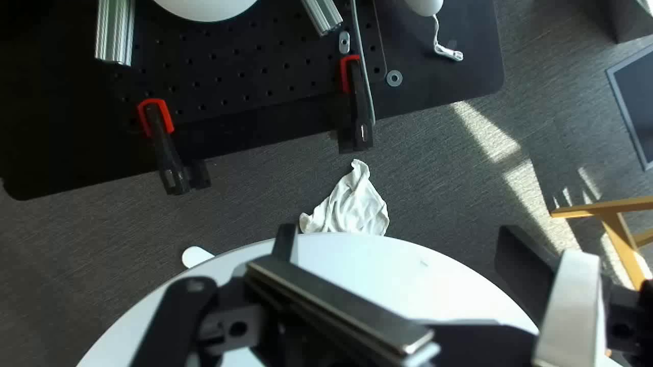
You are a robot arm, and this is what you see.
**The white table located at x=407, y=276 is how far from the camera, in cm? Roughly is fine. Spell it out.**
Sixty-five centimetres

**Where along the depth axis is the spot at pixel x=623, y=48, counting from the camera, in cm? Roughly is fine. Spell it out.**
One hundred forty-three centimetres

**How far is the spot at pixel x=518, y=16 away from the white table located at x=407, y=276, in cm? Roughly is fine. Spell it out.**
One hundred twenty centimetres

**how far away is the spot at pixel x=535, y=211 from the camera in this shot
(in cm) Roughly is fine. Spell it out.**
One hundred forty-eight centimetres

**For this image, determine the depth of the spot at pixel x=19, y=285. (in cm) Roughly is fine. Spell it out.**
One hundred twenty-nine centimetres

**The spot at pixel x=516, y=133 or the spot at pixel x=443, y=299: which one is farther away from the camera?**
The spot at pixel x=516, y=133

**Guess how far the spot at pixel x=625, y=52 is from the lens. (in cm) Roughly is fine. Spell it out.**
One hundred forty-four centimetres

